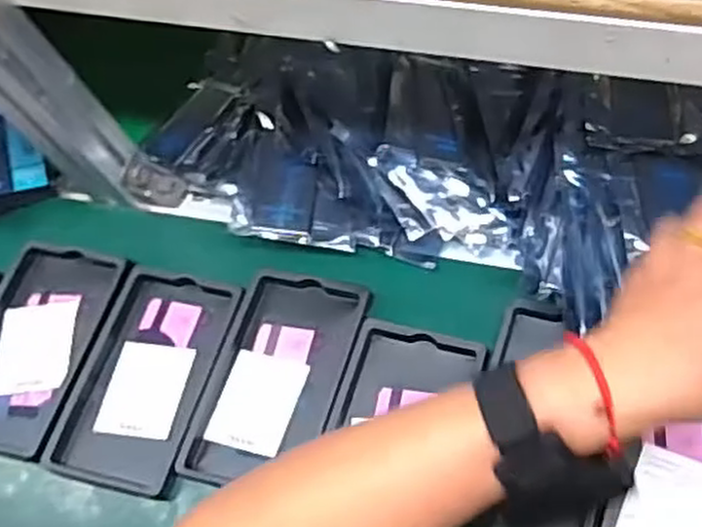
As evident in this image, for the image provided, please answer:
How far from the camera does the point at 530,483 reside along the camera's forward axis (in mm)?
342

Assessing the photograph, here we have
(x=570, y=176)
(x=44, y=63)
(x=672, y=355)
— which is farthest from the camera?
(x=44, y=63)

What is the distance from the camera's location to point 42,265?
648 millimetres

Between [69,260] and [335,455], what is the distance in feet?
1.176

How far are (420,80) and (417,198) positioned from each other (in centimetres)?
8.7

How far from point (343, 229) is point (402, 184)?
2.36 inches

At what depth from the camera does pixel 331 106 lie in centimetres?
59.3

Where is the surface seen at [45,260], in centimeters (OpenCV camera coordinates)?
(-23.3, 0.0, 64.8)

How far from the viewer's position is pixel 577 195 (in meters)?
0.497

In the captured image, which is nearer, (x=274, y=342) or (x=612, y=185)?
(x=612, y=185)

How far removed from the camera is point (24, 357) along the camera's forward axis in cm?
61.4

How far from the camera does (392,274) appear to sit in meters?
0.571

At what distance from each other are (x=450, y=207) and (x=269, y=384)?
18.3 cm

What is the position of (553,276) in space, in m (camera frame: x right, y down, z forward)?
(0.138, 0.008, 0.497)

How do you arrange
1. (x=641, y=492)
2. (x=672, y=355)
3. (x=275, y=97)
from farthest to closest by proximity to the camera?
(x=275, y=97) → (x=641, y=492) → (x=672, y=355)

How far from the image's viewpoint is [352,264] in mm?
587

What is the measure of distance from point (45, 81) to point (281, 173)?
0.538 ft

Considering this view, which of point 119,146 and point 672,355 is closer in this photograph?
point 672,355

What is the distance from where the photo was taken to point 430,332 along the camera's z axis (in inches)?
20.97

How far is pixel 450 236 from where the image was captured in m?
0.555

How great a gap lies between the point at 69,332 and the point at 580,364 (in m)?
0.419

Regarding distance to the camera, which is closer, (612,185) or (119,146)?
(612,185)

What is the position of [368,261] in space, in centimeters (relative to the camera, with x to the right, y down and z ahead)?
(1.6, -0.1, 58.5)
